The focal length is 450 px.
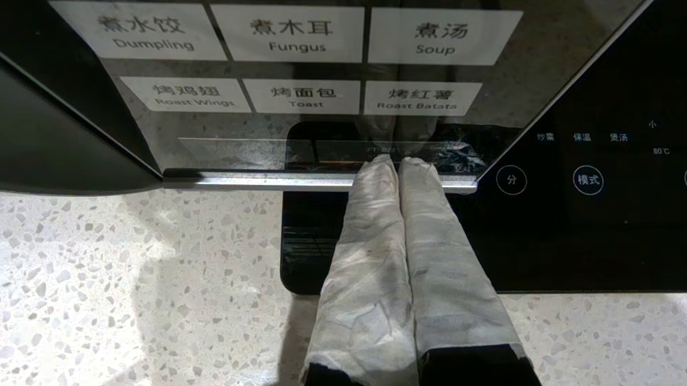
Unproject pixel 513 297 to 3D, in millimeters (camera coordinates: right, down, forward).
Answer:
(68, 42, 180)

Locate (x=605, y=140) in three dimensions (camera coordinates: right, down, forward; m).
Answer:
(0.117, -0.023, 0.200)

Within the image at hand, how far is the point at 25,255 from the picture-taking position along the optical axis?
0.180m

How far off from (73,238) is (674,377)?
0.241 metres

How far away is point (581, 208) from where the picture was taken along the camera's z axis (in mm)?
191

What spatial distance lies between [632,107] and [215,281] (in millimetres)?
199

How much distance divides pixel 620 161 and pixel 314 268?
0.142 m

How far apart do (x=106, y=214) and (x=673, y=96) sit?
255 mm

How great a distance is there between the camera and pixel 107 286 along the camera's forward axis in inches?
6.95

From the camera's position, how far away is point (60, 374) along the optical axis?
168 millimetres

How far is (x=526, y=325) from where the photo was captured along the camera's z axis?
0.175m

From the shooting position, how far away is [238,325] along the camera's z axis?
0.566 feet

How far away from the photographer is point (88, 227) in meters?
0.183

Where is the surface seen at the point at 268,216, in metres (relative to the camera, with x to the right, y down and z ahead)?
(-0.030, 0.010, 0.183)

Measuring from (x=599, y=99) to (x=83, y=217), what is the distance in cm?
22.9

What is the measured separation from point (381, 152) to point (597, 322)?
0.113 metres

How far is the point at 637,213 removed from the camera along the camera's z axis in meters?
0.191

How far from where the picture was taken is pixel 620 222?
19.0cm
